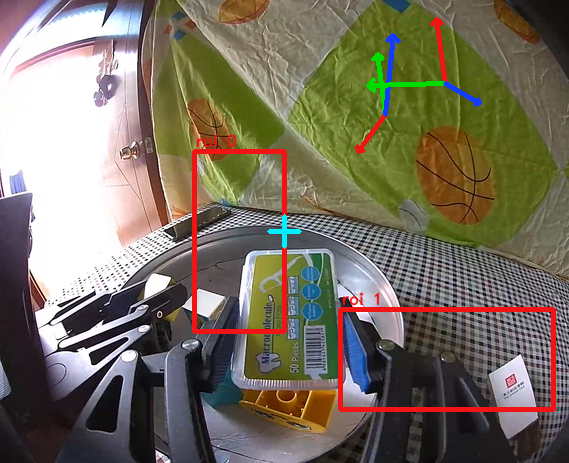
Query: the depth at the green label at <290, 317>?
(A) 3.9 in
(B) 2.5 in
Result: (A)
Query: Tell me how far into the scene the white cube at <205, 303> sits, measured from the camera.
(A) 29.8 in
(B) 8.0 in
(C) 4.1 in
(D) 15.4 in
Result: (B)
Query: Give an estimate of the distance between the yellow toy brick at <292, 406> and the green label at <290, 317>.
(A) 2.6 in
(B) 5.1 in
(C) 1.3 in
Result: (A)
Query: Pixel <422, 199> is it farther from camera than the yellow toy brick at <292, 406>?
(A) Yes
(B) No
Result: (A)
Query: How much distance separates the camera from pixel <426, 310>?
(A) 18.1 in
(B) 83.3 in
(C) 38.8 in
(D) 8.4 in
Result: (D)
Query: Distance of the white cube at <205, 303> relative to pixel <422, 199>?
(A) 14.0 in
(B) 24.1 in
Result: (A)
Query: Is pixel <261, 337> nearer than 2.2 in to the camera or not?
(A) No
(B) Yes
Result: (A)
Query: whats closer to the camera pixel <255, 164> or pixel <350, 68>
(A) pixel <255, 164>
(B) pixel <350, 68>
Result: (B)
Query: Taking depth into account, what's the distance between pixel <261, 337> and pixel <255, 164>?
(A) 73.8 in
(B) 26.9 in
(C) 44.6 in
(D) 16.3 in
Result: (D)
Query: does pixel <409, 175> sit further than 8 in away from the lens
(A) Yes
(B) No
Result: (A)
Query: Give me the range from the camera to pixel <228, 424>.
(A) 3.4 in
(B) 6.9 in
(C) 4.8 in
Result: (C)
